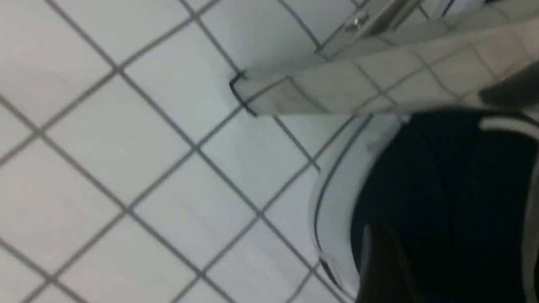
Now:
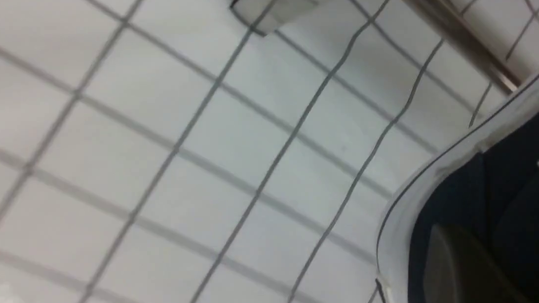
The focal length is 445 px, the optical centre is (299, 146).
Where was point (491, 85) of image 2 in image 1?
hidden
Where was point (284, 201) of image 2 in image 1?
[231, 291]
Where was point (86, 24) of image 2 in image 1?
[71, 59]
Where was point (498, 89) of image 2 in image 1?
hidden
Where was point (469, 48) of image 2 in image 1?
hidden
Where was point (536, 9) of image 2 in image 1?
hidden
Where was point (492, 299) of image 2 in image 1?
on the gripper
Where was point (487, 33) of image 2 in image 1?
hidden
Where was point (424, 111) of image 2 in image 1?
hidden
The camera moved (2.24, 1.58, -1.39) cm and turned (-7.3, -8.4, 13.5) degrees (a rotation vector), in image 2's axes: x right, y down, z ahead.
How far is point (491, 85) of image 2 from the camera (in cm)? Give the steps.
Match in image 1: hidden, so can't triangulate
Depth ≈ 29.5 cm
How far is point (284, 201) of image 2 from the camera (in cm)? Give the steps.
Match in image 1: (231, 291)
Lens distortion: small
Without the rotation = (231, 291) rotated by (7.3, 8.4, -13.5) degrees = (325, 234)
Shift in x = 325 - 284 = 41 px
Pixels from centre = 325 - 299 = 26 px
Depth = (focal length · move right - pixels from centre · move ahead) / shift = (445 · 2.24 - 26 · (-1.39)) / 41 = (996.8 - (-36.14)) / 41 = 1032.94 / 41 = 25.2 cm
